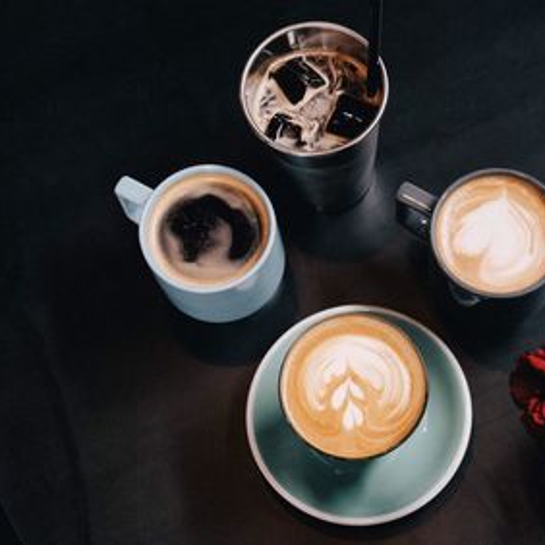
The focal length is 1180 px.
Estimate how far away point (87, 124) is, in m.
0.823
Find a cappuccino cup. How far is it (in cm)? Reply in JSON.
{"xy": [491, 234], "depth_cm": 73.5}
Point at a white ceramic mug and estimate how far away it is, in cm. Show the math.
Pixel: (211, 294)
Opposite edges: (124, 176), (263, 304)
Size in pixels = √((263 − 124)² + (304 − 176)²) = 189 px
True size ≈ 11.7 cm
Distance = focal length × true size ÷ size in pixels = 1180 × 11.7 ÷ 189 = 73.0 cm
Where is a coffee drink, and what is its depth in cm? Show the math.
Pixel: (354, 387)
Opposite edges: (281, 377), (426, 397)
Size in pixels = √((426 − 281)² + (397 − 377)²) = 146 px
True size ≈ 8.8 cm
Distance = focal length × true size ÷ size in pixels = 1180 × 8.8 ÷ 146 = 71.1 cm
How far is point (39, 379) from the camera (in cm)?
76.3
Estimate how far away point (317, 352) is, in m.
0.714
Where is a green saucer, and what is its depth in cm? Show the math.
Pixel: (373, 476)
Opposite edges: (254, 457), (470, 422)
Size in pixels = √((470 − 254)² + (457 − 422)²) = 219 px
True size ≈ 13.6 cm
Distance = focal length × true size ÷ size in pixels = 1180 × 13.6 ÷ 219 = 73.3 cm
